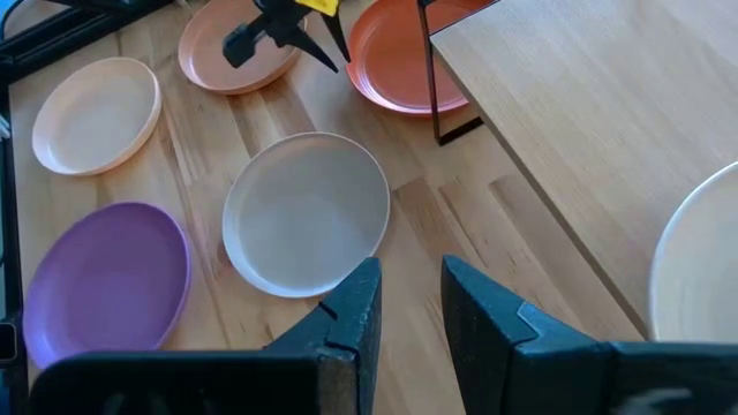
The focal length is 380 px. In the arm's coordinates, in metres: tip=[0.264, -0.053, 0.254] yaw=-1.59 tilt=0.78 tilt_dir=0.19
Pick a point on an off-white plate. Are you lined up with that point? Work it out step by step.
Off-white plate: at (695, 258)
Spot straight below the gripper: (444, 337)
Gap right in the picture ≈ 0.134 m
Gap up in the picture ≈ 0.026 m
Picture right, in the arm's axes = (cos(yaw), sin(yaw)) = (cos(-1.59), sin(-1.59)) = (-0.019, -1.000)
Picture up, in the arm's axes = (-sin(yaw), cos(yaw)) = (1.000, -0.019)
Move = gap right · picture right + gap up · picture up = 0.134 · (-0.019, -1.000) + 0.026 · (1.000, -0.019) = (0.023, -0.134) m
Goal = tip + move = (0.264, -0.053) + (0.023, -0.134) = (0.287, -0.187) m
Distance to move = √(0.023² + (-0.134)²) = 0.136 m
Lined up (within 0.02 m)? 0.136 ≥ 0.02, so no
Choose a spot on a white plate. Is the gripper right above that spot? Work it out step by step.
White plate: at (306, 212)
Spot straight below the gripper: (444, 337)
Gap right in the picture ≈ -0.145 m
Gap up in the picture ≈ 0.133 m
Picture right, in the arm's axes = (cos(yaw), sin(yaw)) = (cos(-1.59), sin(-1.59)) = (-0.019, -1.000)
Picture up, in the arm's axes = (-sin(yaw), cos(yaw)) = (1.000, -0.019)
Move = gap right · picture right + gap up · picture up = -0.145 · (-0.019, -1.000) + 0.133 · (1.000, -0.019) = (0.136, 0.142) m
Goal = tip + move = (0.264, -0.053) + (0.136, 0.142) = (0.400, 0.089) m
Distance to move = √(0.136² + 0.142²) = 0.197 m
Lined up (within 0.02 m)? 0.197 ≥ 0.02, so no
